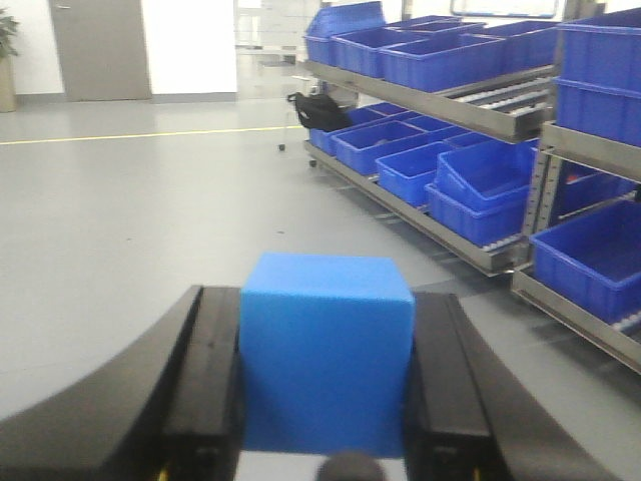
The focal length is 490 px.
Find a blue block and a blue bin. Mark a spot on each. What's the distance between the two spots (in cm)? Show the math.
Blue block: pixel (328, 321), depth ≈ 9.3 cm
Blue bin: pixel (588, 256), depth ≈ 158.5 cm
Offset in the image plane ≈ 89.2 cm
Depth offset = 158.5 − 9.3 = 149.2 cm
Distance = √(offset in the image plane² + depth offset²) = √(89.2² + 149.2²) = 173.8 cm
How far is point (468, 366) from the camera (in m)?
0.088
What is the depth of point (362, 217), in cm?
267.0
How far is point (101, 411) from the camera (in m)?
0.070
